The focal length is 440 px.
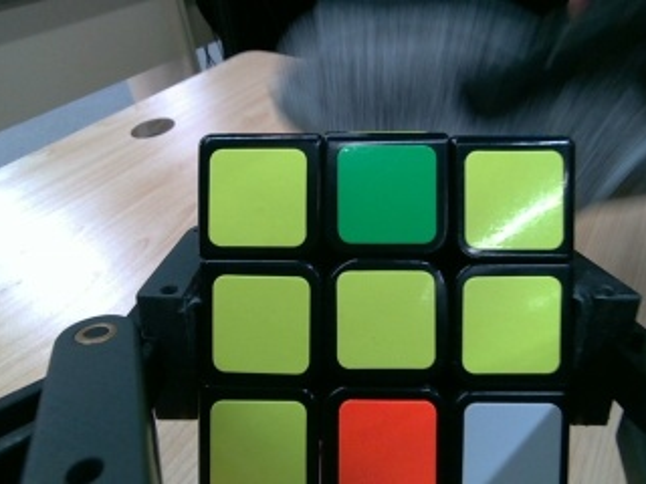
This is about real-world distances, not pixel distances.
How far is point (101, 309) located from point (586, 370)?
273 millimetres

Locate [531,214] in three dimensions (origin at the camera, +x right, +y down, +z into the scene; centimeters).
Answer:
(3.4, -0.4, 7.2)

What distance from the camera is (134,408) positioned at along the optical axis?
55mm

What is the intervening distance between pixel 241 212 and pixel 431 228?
3.2 cm

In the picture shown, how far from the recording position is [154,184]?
388 millimetres

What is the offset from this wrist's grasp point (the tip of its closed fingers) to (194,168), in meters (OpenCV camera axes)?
(-0.127, -0.070, 0.290)

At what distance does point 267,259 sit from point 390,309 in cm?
2.2

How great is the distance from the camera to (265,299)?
7.4 centimetres

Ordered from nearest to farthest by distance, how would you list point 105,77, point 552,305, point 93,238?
point 552,305 → point 93,238 → point 105,77

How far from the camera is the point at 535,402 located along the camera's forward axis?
7.1cm

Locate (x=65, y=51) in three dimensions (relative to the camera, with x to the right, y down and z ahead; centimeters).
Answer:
(-84.8, -62.8, 142.2)

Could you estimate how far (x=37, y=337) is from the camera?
0.859 feet

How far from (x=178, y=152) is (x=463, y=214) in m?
0.405

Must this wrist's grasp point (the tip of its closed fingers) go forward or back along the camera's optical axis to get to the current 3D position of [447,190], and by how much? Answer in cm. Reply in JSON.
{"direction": "back", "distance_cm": 4.0}

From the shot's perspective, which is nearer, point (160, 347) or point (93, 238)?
point (160, 347)

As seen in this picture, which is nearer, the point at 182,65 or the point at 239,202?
the point at 239,202

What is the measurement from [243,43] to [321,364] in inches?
62.16

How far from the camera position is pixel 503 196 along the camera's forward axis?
0.236 ft

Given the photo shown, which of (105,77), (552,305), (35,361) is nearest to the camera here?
(552,305)

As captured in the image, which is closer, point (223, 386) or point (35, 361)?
point (223, 386)

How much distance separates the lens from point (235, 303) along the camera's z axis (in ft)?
0.245

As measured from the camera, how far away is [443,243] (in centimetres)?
7.3

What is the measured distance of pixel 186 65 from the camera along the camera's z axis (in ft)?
6.025

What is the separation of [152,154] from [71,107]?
1.338m

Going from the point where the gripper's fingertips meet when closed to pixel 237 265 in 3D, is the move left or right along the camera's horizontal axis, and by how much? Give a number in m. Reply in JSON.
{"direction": "left", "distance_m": 0.023}

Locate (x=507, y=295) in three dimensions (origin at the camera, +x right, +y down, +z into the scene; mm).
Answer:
(30, 9, 72)

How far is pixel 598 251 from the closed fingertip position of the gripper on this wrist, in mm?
230
